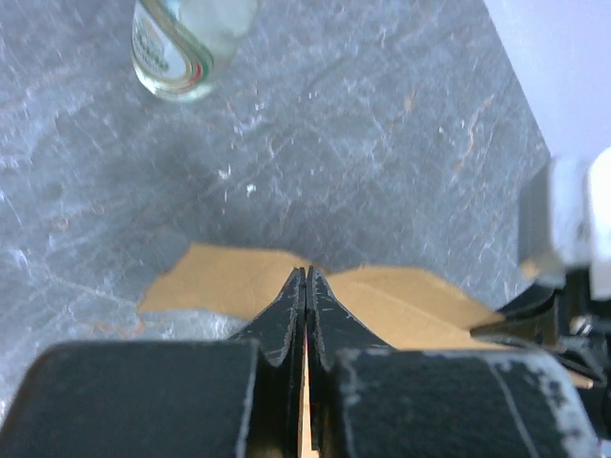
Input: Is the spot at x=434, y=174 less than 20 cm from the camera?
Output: no
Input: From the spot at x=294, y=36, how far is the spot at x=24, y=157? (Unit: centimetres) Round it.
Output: The distance is about 25 cm.
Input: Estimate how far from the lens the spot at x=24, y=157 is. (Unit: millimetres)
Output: Depth: 234 mm.
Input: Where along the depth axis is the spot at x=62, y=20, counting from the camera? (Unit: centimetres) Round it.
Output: The spot at x=62, y=20 sits about 26 cm away.
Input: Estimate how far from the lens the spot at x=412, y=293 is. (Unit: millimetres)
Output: Close to 226 mm.
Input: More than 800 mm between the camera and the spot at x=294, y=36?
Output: no
